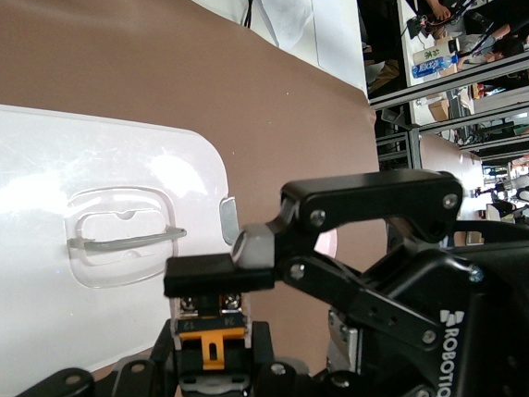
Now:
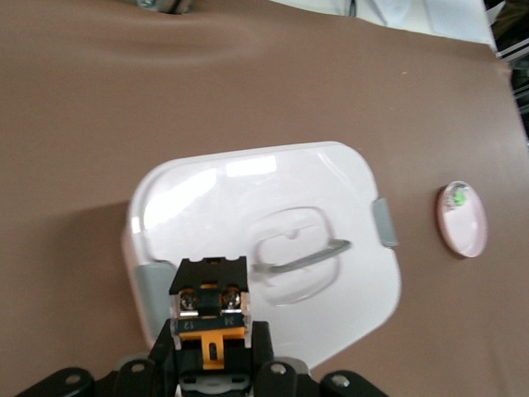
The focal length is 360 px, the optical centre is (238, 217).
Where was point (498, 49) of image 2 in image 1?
[369, 97]
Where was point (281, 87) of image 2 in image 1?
[160, 72]
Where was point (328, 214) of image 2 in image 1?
[172, 201]
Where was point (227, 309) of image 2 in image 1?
moved
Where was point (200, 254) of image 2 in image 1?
[0, 217]
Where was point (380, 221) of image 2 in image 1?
[227, 219]
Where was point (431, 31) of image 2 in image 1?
[316, 64]
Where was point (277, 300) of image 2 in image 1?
[94, 281]
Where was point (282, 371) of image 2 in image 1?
on the gripper
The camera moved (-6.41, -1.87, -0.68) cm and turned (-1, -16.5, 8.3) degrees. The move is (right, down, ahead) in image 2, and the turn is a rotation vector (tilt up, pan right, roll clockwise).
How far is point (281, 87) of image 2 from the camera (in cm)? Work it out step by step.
Match in image 1: (160, 72)
Lens distortion: small
Corrected for the turn = (160, 72) rotated by (1, 16.5, -8.3) degrees = (244, 74)
Shift in x = 244 - 281 = -37 px
Pixels from centre = 244 - 238 = 6 px
Depth = (focal length × move right - pixels from centre × move ahead) / shift = (360 × (-6.41) - 6 × (-0.68)) / (-37) = (-2307.6 - (-4.08)) / (-37) = -2303.52 / (-37) = 62.3 cm
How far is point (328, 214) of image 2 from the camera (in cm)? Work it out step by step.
Match in image 1: (172, 201)
Lens distortion: small
Corrected for the turn = (172, 201) rotated by (1, 16.5, -8.3) degrees = (274, 197)
Shift in x = 274 - 328 = -54 px
Pixels from centre = 274 - 238 = 36 px
Depth = (focal length × move right - pixels from centre × move ahead) / shift = (360 × (-6.41) - 36 × (-0.68)) / (-54) = (-2307.6 - (-24.48)) / (-54) = -2283.12 / (-54) = 42.3 cm
